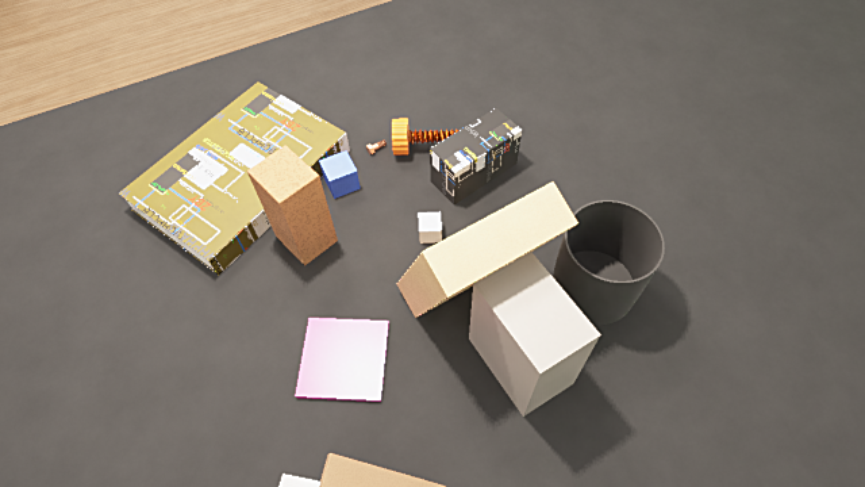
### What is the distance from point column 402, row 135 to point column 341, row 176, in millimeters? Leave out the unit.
97

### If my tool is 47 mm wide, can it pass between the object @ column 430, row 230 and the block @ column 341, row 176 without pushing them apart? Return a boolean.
True

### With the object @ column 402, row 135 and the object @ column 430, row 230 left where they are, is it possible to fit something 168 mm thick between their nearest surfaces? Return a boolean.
False

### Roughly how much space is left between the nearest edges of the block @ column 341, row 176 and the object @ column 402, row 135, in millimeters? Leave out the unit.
57

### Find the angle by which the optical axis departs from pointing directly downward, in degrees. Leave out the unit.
32

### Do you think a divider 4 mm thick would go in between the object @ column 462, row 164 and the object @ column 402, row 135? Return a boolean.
True

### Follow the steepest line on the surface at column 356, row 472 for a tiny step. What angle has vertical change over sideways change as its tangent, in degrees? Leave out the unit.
25

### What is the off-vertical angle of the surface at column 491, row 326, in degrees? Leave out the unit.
0

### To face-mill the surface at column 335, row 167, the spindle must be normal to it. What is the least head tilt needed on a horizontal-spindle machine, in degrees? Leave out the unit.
90

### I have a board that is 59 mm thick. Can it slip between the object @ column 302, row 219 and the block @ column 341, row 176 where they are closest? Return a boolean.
False

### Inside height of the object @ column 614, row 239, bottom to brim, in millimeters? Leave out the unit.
98

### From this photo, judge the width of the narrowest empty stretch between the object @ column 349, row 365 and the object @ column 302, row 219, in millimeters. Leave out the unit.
73

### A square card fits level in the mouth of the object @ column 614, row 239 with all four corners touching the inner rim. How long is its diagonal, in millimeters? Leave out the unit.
96

